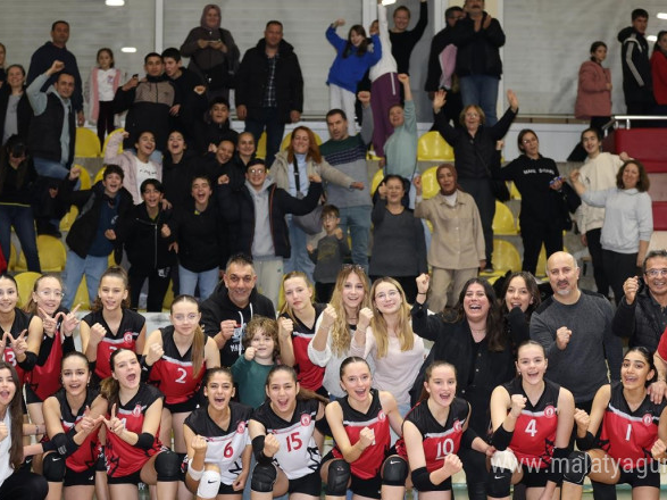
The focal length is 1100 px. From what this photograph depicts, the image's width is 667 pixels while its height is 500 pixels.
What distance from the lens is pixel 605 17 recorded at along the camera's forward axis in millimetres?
14660

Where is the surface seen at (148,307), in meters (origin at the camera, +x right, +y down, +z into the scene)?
(-1.62, 0.50, 9.60)

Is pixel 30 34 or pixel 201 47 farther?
pixel 30 34

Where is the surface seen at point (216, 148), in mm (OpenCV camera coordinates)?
(-1095, -951, 10288)

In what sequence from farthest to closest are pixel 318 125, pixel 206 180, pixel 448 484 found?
pixel 318 125 > pixel 206 180 > pixel 448 484

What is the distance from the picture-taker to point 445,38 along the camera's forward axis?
12083mm

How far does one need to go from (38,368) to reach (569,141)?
29.5 ft

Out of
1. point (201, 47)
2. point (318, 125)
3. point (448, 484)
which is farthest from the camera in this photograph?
point (318, 125)

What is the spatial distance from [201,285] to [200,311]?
1986 mm

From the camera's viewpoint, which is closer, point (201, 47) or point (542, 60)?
point (201, 47)

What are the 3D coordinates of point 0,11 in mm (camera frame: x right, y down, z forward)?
(-4375, -3129, 14353)

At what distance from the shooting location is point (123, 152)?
1025cm

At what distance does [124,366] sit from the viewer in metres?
6.74

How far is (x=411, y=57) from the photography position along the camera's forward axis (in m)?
14.3

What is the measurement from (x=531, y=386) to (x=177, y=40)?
359 inches

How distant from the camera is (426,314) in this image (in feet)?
23.1

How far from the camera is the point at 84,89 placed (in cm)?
1390

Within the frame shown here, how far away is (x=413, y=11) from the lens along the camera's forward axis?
1433 centimetres

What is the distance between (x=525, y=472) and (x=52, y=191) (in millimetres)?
5335

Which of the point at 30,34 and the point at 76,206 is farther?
the point at 30,34

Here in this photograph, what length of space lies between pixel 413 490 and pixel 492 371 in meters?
1.25

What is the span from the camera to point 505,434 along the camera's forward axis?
6477 mm

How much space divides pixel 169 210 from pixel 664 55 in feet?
22.4
